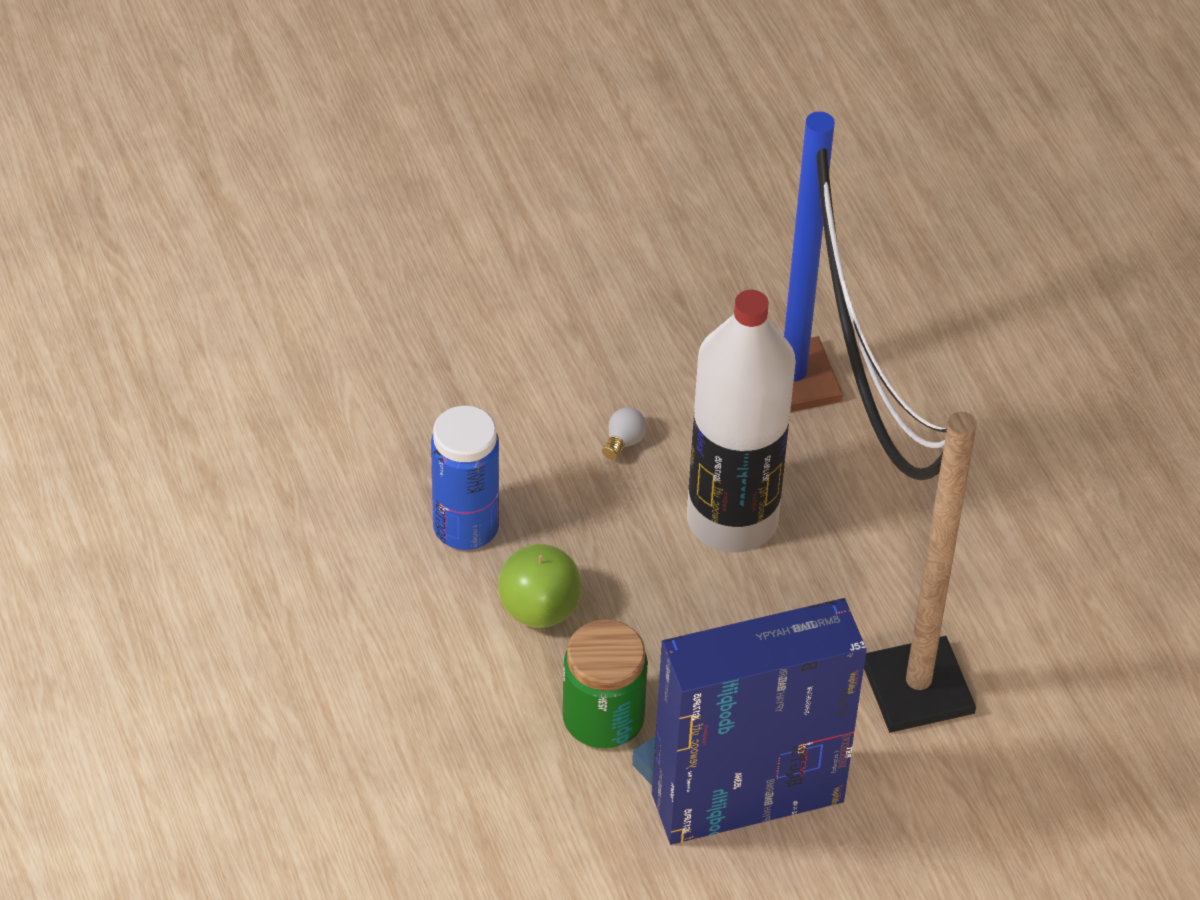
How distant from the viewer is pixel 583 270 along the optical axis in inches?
136.57

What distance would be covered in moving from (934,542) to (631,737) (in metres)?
0.345

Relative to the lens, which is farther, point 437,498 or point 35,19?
point 35,19

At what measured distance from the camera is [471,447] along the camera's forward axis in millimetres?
3132

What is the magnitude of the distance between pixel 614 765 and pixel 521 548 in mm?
225

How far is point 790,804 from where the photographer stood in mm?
3055

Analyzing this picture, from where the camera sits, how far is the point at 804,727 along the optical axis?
2.961 meters

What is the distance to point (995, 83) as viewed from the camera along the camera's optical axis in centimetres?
364.7

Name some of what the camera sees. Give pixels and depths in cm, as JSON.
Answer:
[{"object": "bulb", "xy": [624, 431], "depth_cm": 330.2}, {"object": "bottle", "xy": [740, 429], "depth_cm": 310.7}]

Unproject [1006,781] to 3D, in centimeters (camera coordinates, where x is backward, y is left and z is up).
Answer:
(-309.9, -36.7, -29.9)

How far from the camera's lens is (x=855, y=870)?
3037 mm

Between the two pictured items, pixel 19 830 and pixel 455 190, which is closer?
pixel 19 830

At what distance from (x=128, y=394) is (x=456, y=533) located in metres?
0.377

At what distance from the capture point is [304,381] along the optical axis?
3.370 meters

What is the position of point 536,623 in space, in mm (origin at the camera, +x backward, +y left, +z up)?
(-3160, 58, -160)

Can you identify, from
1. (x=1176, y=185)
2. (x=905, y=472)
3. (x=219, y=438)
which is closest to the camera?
(x=905, y=472)

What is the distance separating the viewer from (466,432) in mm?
3143

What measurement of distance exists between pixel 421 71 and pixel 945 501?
972mm
